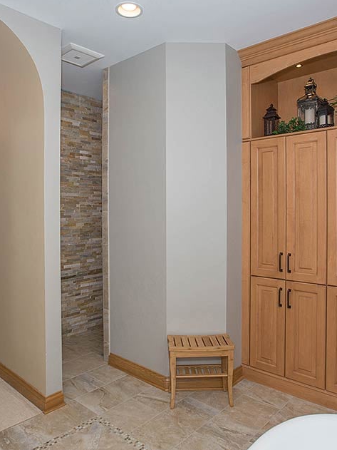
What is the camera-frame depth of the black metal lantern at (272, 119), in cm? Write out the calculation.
Opposite edges: (270, 103), (273, 134)
True size across the view ≈ 26.8 cm
Size in the image = √((273 - 270)² + (134 - 103)²) = 31 px
Focal length ≈ 350 px
Depth = focal length × true size / size in the image = 350 × 26.8 / 31 = 302.6 cm
